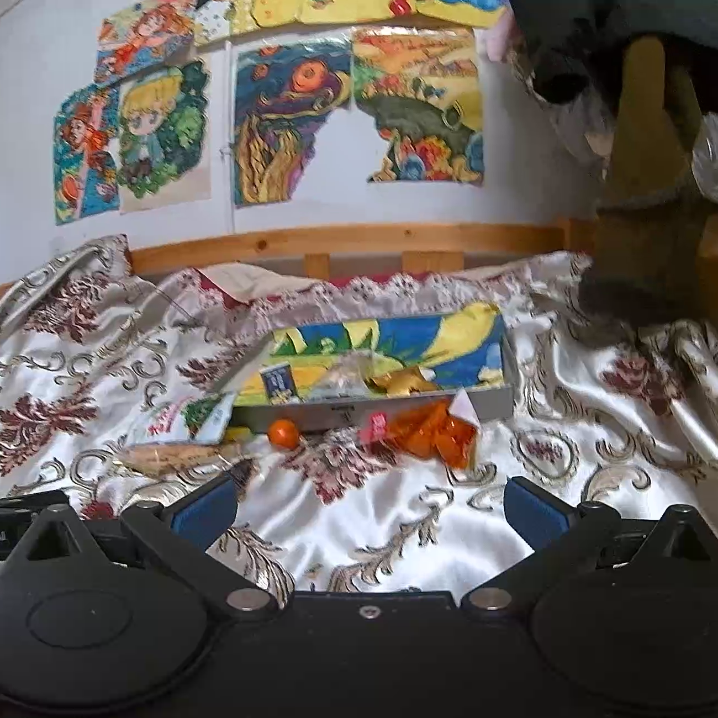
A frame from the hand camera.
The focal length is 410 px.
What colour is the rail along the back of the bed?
Light brown

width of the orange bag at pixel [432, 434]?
Roughly 55 millimetres

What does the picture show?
A gripper faces a shallow box and several packaged items on a shiny patterned bedspread, with colourful drawings on the wall behind.

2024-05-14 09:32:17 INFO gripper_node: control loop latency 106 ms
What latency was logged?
The logged control loop latency was 106 ms.

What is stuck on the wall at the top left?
Colourful drawings

